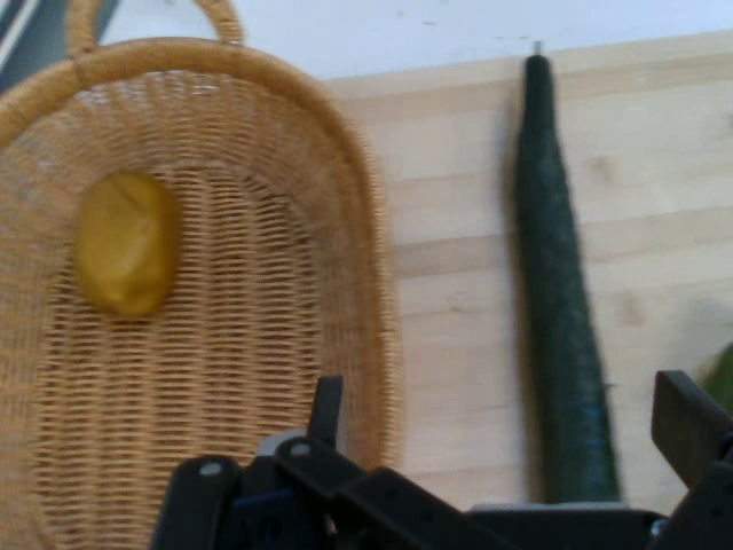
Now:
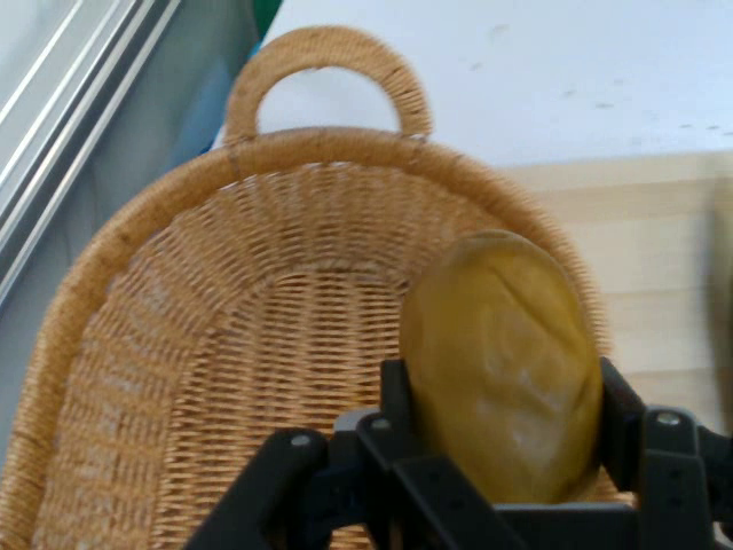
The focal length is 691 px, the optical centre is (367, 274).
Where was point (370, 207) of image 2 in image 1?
[213, 112]
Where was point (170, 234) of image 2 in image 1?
[32, 138]
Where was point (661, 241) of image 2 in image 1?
[469, 132]
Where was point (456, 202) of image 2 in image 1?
[278, 101]
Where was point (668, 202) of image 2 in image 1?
[478, 99]
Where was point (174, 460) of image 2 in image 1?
[50, 327]
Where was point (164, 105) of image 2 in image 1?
hidden
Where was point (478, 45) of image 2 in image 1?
out of view
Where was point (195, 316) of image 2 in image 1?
[68, 211]
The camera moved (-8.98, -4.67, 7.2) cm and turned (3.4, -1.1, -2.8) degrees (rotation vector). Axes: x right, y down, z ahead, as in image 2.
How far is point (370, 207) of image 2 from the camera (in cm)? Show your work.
Match in image 1: (213, 112)
Lens distortion: small
Corrected for the turn = (213, 112) rotated by (-3.4, 1.1, 2.8) degrees = (236, 148)
Parallax in x = 236 - 370 = -134 px
Pixels from centre = 236 - 367 = -131 px
Depth = (focal length * move right - pixels from centre * move ahead) / parallax = (691 * (-8.98) - (-131) * 7.2) / (-134) = (-6205.18 - (-943.2)) / (-134) = -5261.98 / (-134) = 39.3 cm
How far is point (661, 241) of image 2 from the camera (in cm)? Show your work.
Match in image 1: (469, 132)
Lens distortion: small
Corrected for the turn = (469, 132) rotated by (-3.4, 1.1, 2.8) degrees = (487, 179)
Parallax in x = 487 - 661 = -174 px
Pixels from centre = 487 - 367 = 120 px
Depth = (focal length * move right - pixels from centre * move ahead) / parallax = (691 * (-8.98) - 120 * 7.2) / (-174) = (-6205.18 - 864) / (-174) = -7069.18 / (-174) = 40.6 cm
